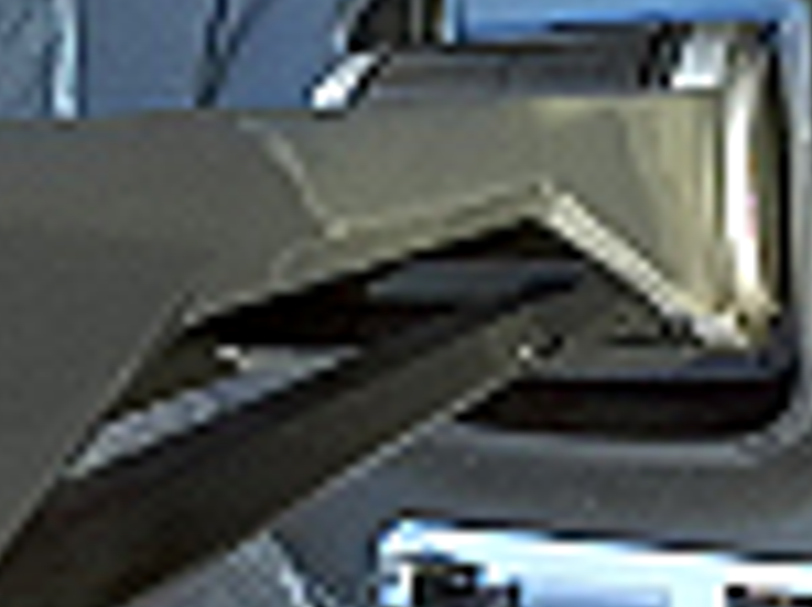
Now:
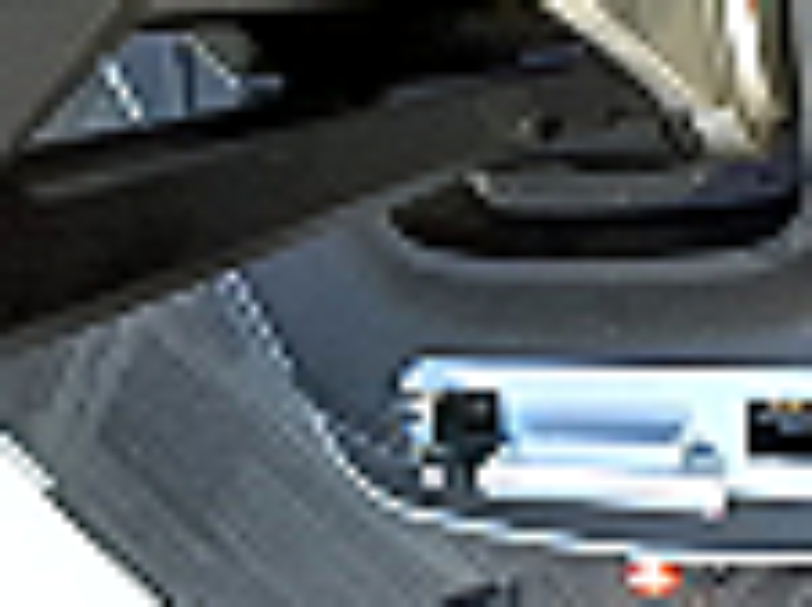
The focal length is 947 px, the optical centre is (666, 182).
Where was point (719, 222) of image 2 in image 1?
[710, 398]
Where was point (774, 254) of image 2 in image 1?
[761, 449]
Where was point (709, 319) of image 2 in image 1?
[696, 503]
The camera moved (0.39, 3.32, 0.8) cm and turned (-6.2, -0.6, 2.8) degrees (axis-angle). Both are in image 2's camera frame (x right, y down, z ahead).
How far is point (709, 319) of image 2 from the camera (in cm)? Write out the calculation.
Match in image 1: (696, 503)
Lens distortion: small
Corrected for the turn = (696, 503) rotated by (6.2, 0.6, -2.8) degrees = (718, 391)
Parallax in y = 391 - 319 = 72 px
Pixels from centre = 391 - 182 = 209 px
Depth = (focal length * move down - pixels from centre * move ahead) / parallax = (947 * 3.32 - 209 * 0.8) / 72 = (3144.04 - 167.2) / 72 = 2976.84 / 72 = 41.3 cm
